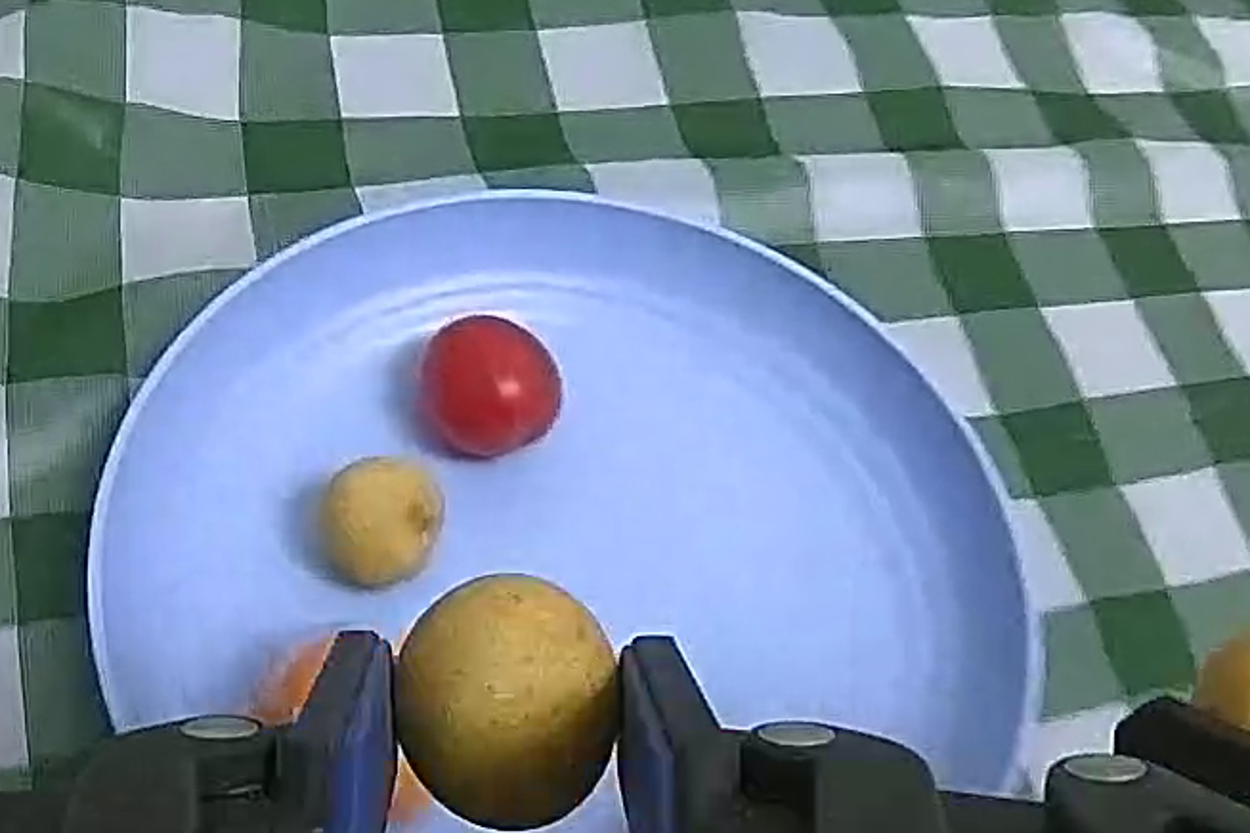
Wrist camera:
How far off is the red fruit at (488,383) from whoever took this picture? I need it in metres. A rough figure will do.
About 0.31 m
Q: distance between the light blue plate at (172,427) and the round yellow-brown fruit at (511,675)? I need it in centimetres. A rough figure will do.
About 18 cm
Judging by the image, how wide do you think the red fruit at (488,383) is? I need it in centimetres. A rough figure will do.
About 3 cm
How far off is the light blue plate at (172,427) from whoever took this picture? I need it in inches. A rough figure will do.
About 11 in
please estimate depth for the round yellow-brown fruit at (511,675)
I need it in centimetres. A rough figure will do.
About 13 cm
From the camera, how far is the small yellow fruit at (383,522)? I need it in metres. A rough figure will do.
About 0.28 m
